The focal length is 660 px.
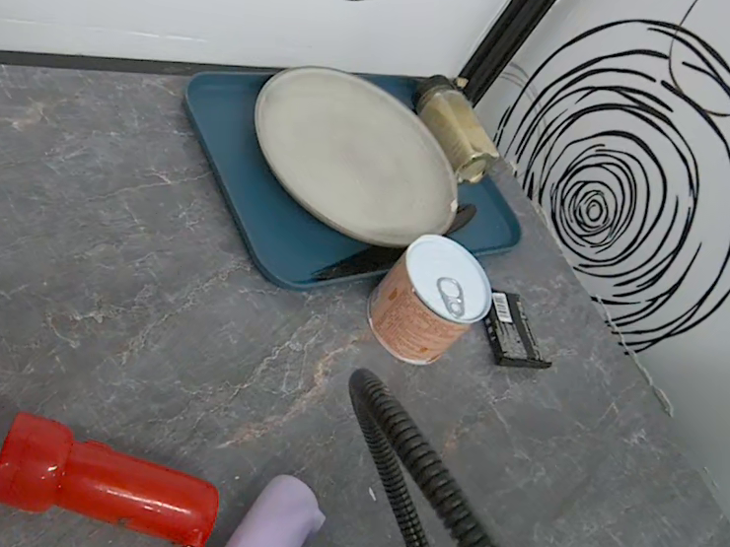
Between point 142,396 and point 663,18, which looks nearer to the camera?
point 142,396

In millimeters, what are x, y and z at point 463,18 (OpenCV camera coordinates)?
(101, -265, 779)

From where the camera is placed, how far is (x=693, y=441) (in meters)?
0.70

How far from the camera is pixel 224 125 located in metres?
0.57

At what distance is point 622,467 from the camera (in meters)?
0.59

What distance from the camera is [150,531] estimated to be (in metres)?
0.35

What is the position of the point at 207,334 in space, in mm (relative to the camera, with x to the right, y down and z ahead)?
(-114, 41, 455)

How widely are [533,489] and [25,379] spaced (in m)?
0.38

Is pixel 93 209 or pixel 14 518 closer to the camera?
pixel 14 518

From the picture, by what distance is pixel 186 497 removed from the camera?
0.35 m

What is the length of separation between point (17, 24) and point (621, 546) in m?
0.63

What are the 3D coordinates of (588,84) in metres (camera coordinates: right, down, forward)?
(0.230, -0.187, 0.763)

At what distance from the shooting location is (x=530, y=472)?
0.54m

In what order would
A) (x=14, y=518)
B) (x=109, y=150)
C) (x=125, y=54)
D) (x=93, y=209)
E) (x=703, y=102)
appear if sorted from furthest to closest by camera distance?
(x=703, y=102)
(x=125, y=54)
(x=109, y=150)
(x=93, y=209)
(x=14, y=518)

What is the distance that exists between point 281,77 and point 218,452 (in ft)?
1.12

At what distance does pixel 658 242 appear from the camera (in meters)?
0.72

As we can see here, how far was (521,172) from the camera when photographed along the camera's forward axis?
0.84 m

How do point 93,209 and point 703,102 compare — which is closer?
point 93,209

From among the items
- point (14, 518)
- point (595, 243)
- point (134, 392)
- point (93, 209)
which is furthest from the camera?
point (595, 243)

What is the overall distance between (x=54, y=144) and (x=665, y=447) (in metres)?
0.57

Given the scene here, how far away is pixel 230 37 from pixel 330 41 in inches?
4.54

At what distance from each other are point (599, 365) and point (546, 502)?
0.17m

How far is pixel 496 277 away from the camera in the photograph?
65.0 centimetres
